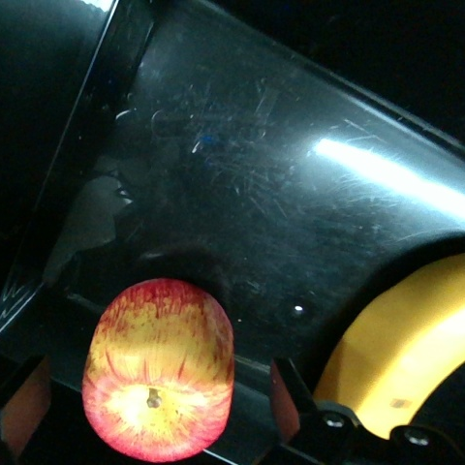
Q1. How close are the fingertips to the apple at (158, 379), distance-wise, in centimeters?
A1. Around 2.4 cm, I'd say.

